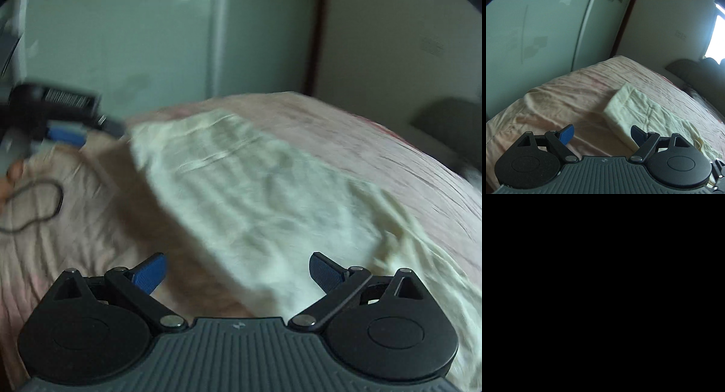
Is distance camera to the pants located at <256, 193> smaller than 20 in? Yes or no?
Answer: yes
Is distance camera to the spot at <86, 105> smaller than 2.7 in? Yes or no?
Answer: no
Is distance camera to the spot at <410, 329> smaller than 1.2 in? Yes or no?
Answer: no
Is distance camera to the spot at <181, 220> smaller than 10 in? Yes or no?
Answer: yes
Is distance camera to the spot at <228, 152> smaller than 8 in? Yes or no?
Answer: no
Is distance camera to the spot at <294, 281> smaller than 4 in? Yes or no?
Answer: no
what is distance of the spot at <117, 161> to the camera
(Unit: inches)
Answer: 11.1 in
Give the depth of the spot at <300, 348> relative to the camera. (Unit: inches)
Answer: 1.8 in
